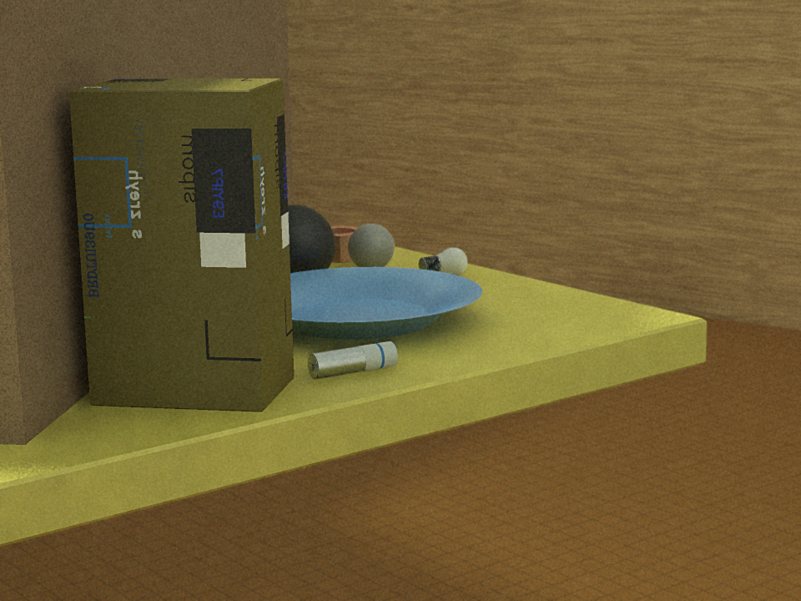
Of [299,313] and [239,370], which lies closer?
[239,370]

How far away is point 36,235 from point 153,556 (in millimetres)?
2253

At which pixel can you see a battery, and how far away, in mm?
[352,360], 880 mm

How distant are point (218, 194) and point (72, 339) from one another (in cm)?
11.6

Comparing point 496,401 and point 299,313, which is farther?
point 299,313

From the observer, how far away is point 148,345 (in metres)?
0.822

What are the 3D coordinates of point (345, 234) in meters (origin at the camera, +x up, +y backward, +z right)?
(0.049, -1.184, -0.041)

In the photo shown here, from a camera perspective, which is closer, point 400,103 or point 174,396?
point 174,396

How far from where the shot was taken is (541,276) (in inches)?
196.53

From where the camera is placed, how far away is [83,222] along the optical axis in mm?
813

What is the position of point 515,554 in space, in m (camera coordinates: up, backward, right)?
(-0.469, -2.933, 0.212)

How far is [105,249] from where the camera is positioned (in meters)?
0.814

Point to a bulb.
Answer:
[445, 262]

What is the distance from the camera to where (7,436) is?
775 mm

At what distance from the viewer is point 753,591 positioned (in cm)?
275.0

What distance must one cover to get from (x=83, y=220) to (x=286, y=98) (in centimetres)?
52.1

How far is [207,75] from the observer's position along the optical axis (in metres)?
1.080

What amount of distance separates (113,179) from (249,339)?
0.106 metres

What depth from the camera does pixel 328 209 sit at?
5460 millimetres
